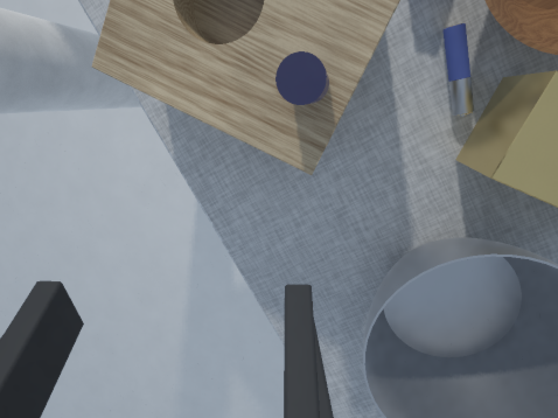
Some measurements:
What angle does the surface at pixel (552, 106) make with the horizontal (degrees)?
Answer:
0
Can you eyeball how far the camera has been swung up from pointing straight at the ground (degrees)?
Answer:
18
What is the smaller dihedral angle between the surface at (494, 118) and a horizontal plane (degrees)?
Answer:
90
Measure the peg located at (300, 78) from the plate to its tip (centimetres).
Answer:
3.9
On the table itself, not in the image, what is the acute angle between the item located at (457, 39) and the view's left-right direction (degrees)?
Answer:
77
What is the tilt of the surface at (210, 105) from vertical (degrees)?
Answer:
90
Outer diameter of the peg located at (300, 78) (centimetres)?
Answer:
1.5
